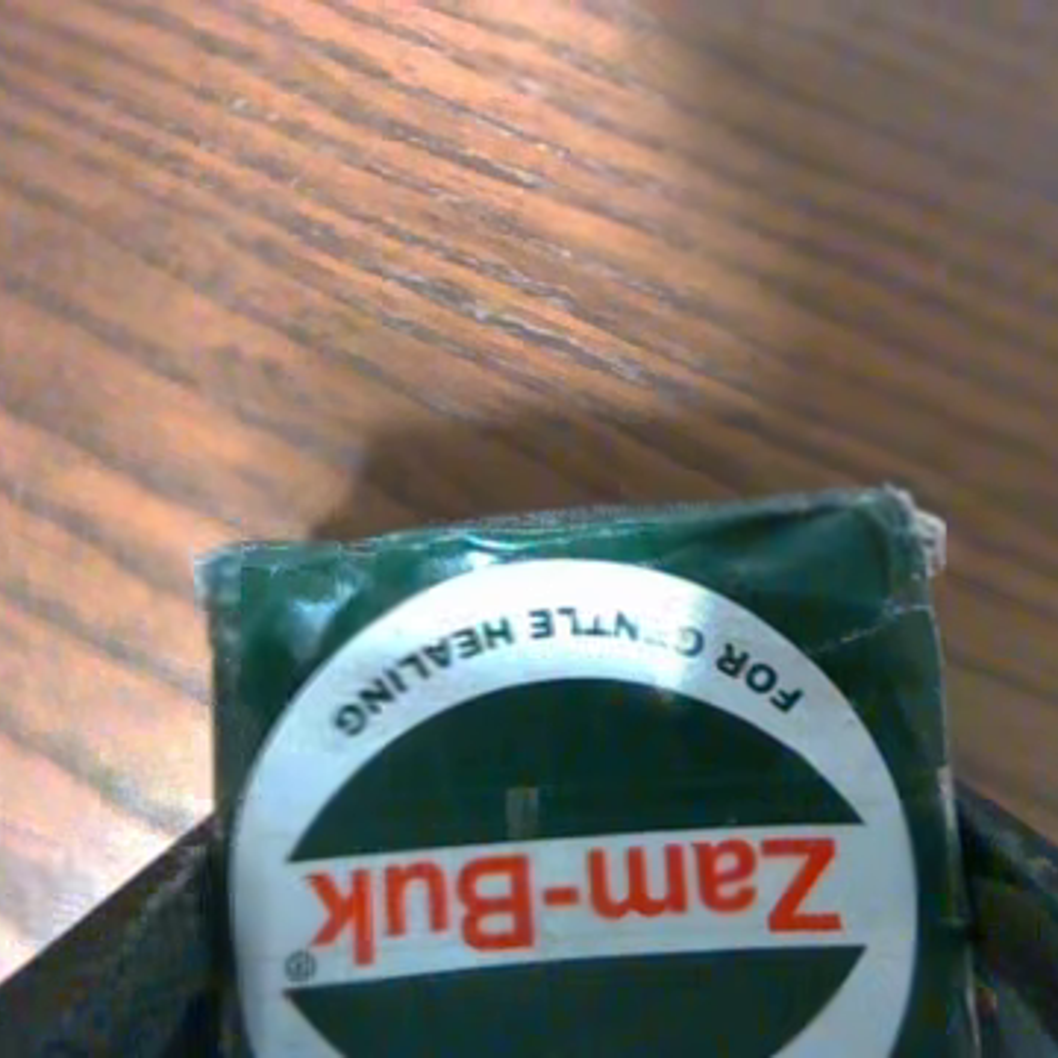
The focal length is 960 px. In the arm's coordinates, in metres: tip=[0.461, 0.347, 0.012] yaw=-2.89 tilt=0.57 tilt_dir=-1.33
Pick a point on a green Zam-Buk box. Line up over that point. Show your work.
Green Zam-Buk box: pixel (571, 768)
Going straight down, the gripper lands at: (559, 875)
Offset right in the picture ≈ 0.001 m
Offset up in the picture ≈ 0.012 m
Picture right, in the arm's axes = (cos(yaw), sin(yaw)) = (cos(-2.89), sin(-2.89)) = (-0.969, -0.249)
Picture up, in the arm's axes = (-sin(yaw), cos(yaw)) = (0.249, -0.969)
Move = offset right · picture right + offset up · picture up = 0.001 · (-0.969, -0.249) + 0.012 · (0.249, -0.969) = (0.002, -0.012) m
Goal = tip + move = (0.461, 0.347) + (0.002, -0.012) = (0.463, 0.335) m
Length of the move = √(0.002² + (-0.012)²) = 0.012 m
Lined up to begin with (within 0.02 m)? 0.012 < 0.02, so yes
